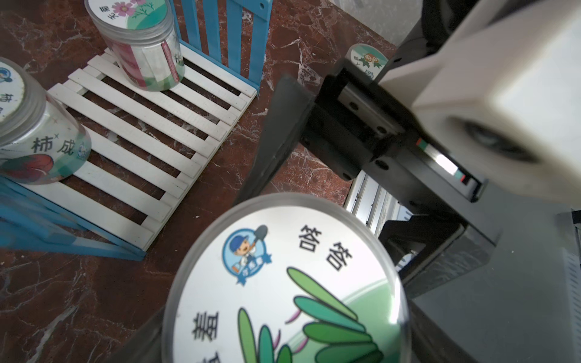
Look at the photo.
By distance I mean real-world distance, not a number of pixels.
Measured point to point, the spot at 311,225 and the spot at 279,27 are 19.4 in apart.
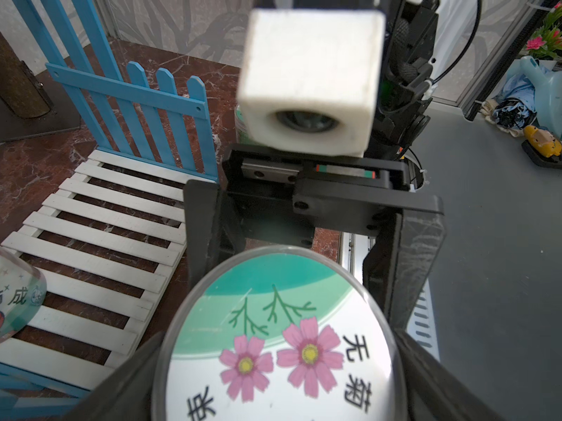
Measured point to point, the spot at 431,392 and the spot at 6,166 are 23.2 in apart.
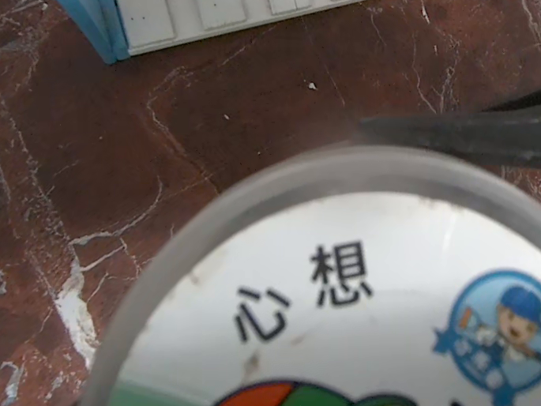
Measured point to point, the spot at 267,203 and the spot at 342,314 are 0.7 in apart.
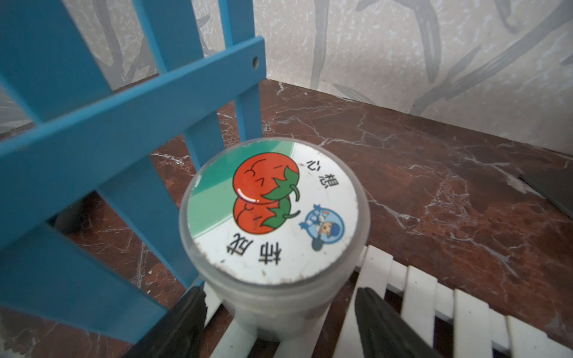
Measured point to point, the spot at 53,345 and the spot at 376,103 are 19.8 in apart.
